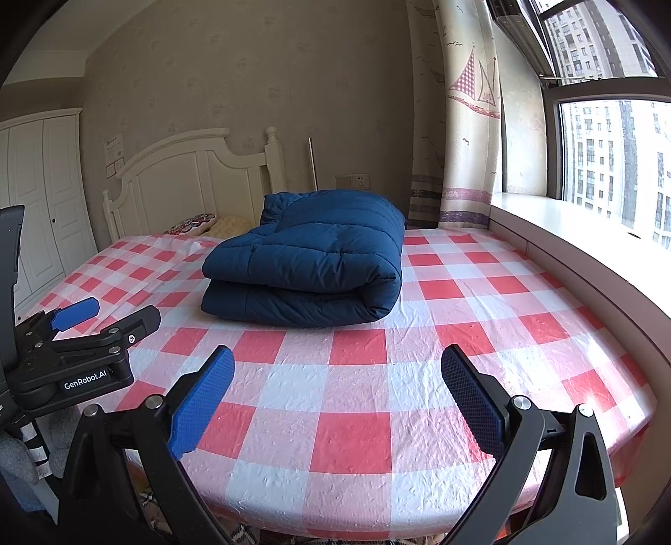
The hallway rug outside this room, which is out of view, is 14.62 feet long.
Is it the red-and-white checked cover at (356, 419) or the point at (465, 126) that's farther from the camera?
the point at (465, 126)
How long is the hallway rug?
The hallway rug is 14.62 feet long.
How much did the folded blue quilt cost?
I can't tell the quilt's price from a photo.
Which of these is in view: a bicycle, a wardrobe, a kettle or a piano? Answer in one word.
Wardrobe
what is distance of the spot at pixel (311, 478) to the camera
141 mm
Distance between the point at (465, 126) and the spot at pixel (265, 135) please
1029 mm
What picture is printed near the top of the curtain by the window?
It shows a sailboat.
